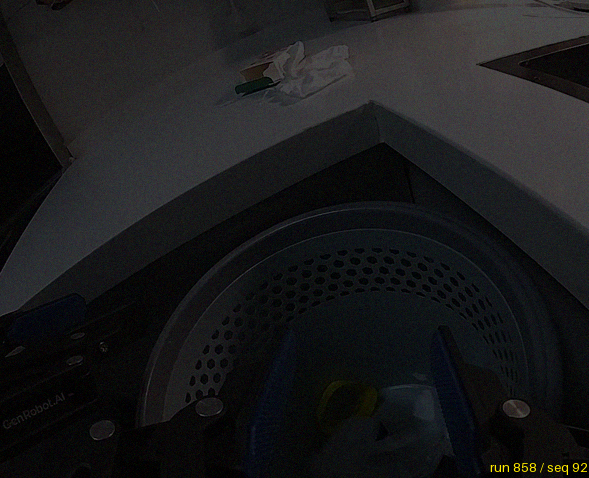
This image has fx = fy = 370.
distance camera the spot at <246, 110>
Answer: 35.7 cm
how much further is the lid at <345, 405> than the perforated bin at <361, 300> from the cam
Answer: 5.4 cm
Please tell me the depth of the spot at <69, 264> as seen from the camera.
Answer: 26.4 cm
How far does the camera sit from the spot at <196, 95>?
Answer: 58.5 cm
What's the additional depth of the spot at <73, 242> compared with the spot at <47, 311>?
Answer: 11.4 cm
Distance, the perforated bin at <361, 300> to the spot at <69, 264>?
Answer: 25.8 cm
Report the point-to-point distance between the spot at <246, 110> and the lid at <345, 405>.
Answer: 33.3 cm
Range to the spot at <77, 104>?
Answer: 69.1 cm
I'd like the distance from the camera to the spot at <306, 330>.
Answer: 34.6 cm
